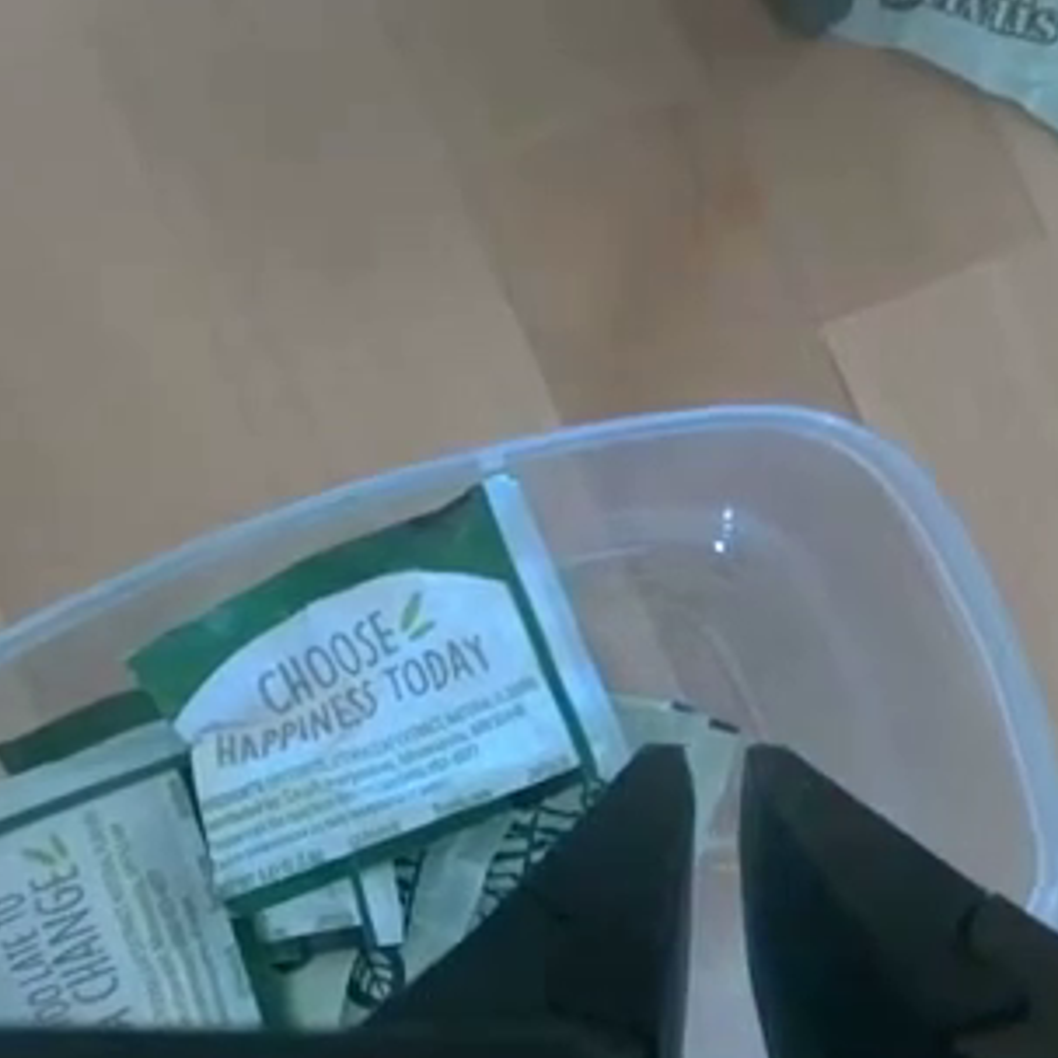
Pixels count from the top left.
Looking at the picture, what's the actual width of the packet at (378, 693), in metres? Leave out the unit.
0.050
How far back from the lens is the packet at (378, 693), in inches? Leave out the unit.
5.5
